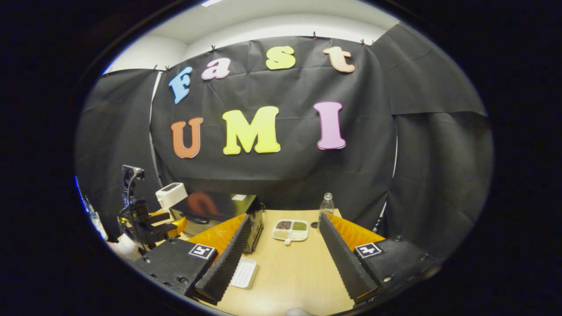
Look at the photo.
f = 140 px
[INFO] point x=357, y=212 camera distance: 78.4cm
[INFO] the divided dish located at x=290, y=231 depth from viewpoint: 53.8cm
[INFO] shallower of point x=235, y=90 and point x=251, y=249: Point x=251, y=249
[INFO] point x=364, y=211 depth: 77.4cm
